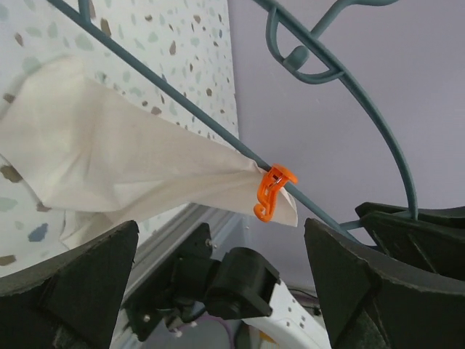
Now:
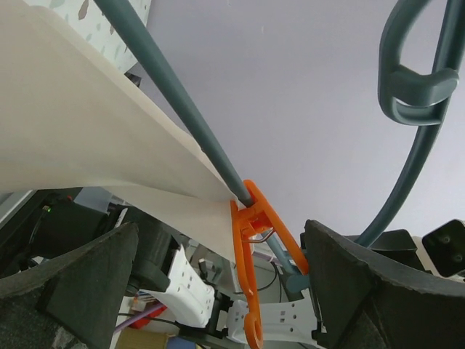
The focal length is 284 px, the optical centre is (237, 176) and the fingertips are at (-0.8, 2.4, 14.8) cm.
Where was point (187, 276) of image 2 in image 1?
[296, 314]
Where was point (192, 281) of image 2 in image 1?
[306, 322]
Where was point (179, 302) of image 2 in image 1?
[290, 338]
